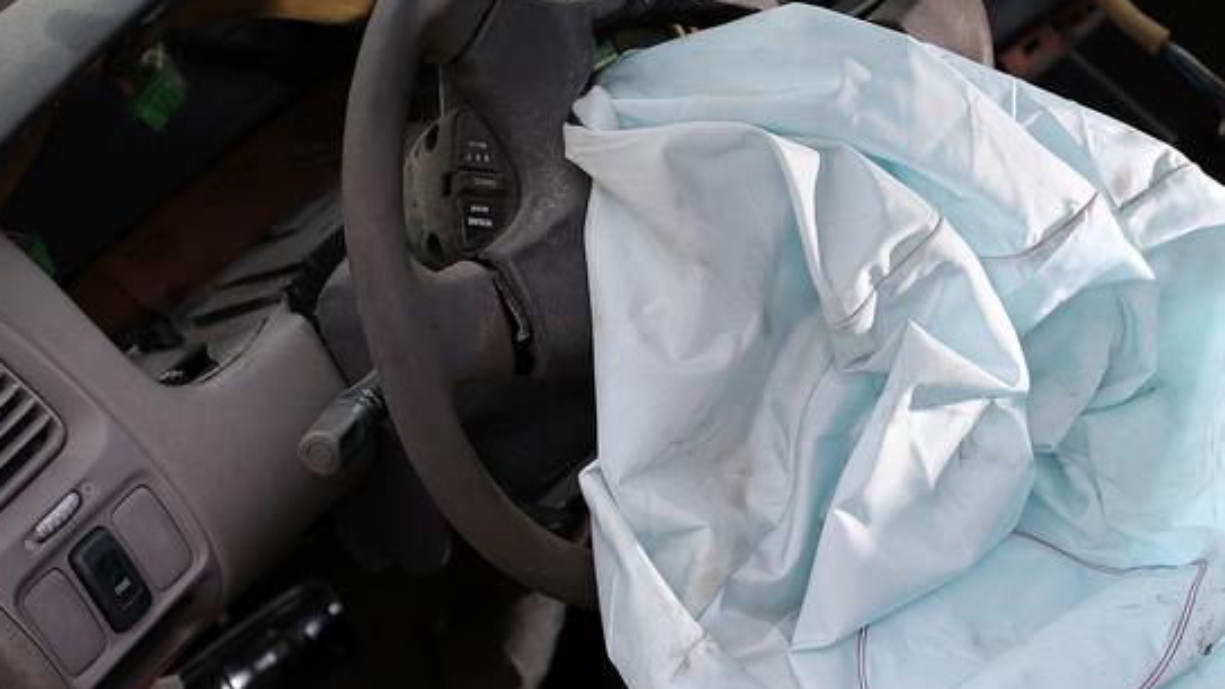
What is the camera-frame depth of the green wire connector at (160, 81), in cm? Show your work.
Edge pixels: (156, 41), (156, 132)
Actual size across the line of sight ≈ 7.3 cm
Apparent size = 132 − 41 = 91 px
Focal length ≈ 1730 px
Depth = focal length × actual size ÷ apparent size = 1730 × 7.3 ÷ 91 = 138.8 cm
